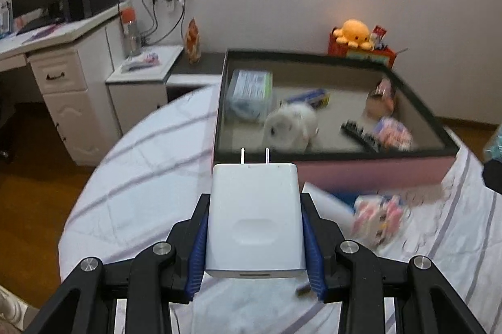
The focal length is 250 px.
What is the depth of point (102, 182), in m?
0.236
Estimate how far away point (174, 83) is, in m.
1.045
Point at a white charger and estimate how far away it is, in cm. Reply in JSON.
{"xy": [255, 234], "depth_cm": 9.1}
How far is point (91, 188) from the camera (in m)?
0.230
